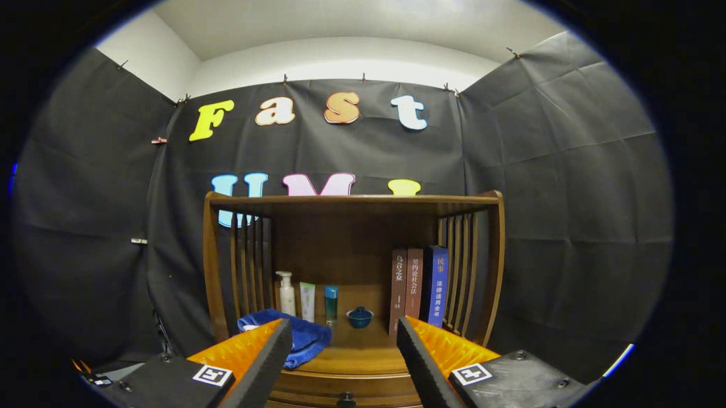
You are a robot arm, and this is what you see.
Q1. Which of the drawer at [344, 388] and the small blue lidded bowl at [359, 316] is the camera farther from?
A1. small blue lidded bowl

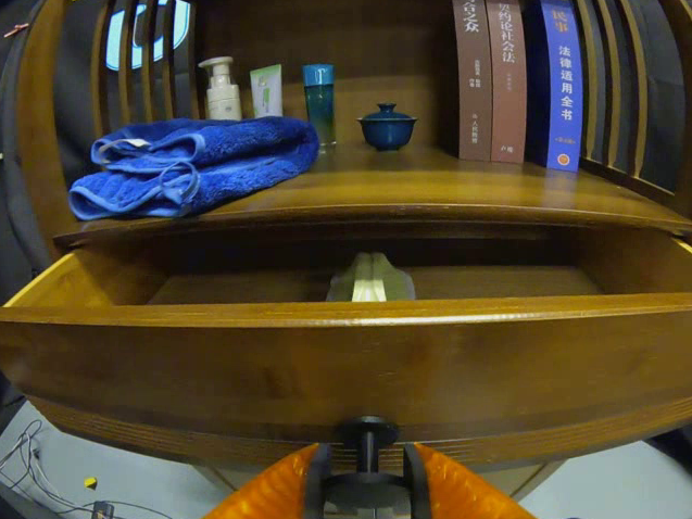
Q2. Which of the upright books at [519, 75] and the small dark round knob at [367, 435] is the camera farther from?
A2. upright books

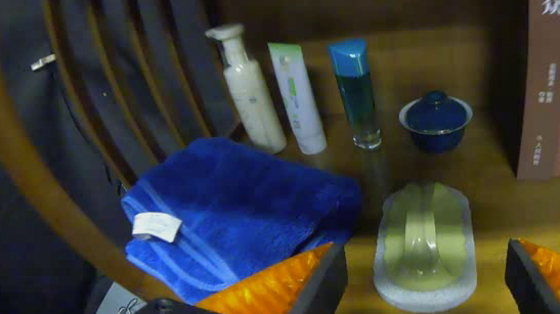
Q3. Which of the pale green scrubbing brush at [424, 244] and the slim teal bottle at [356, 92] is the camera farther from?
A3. slim teal bottle

